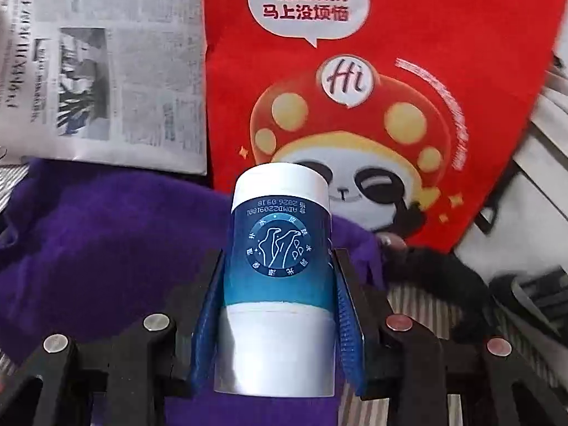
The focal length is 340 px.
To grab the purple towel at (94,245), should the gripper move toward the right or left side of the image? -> left
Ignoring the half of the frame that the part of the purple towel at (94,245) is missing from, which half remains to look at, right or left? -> left
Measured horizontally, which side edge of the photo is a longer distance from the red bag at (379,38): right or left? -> left
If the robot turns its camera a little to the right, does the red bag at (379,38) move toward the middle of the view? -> yes
